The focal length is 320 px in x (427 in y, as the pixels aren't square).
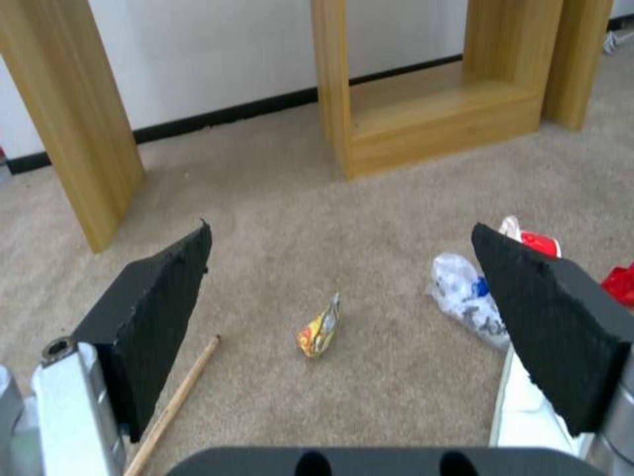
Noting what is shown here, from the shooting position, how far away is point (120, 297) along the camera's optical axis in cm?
8.1

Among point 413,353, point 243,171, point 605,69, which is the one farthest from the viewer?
point 605,69

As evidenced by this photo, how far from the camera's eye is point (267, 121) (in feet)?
4.281

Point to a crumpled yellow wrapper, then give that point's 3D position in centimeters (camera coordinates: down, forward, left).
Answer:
[319, 328], at (11.0, 52.5, -0.4)

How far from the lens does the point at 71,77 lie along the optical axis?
78.9 centimetres

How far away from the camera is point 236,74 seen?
130.6 cm

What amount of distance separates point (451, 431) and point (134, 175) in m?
1.064

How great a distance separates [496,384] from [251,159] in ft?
2.816

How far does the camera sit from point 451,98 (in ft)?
3.127

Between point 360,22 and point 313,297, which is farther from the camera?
point 360,22

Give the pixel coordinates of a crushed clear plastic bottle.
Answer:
(465, 298)

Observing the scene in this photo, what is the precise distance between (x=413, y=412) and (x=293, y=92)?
3.793ft

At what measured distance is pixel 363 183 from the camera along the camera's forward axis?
0.864 meters

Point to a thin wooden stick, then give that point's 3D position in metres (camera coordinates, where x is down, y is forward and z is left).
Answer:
[172,407], at (0.188, 0.472, 0.215)

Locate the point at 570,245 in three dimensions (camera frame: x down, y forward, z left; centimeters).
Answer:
(1.0, 60.9, -48.5)

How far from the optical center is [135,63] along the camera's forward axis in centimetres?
122.6

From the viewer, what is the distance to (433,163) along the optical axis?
89.0cm

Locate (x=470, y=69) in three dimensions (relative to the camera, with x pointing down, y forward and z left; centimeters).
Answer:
(-44.6, 112.0, -53.8)

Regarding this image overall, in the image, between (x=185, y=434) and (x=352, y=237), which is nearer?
(x=185, y=434)

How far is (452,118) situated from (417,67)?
645 mm
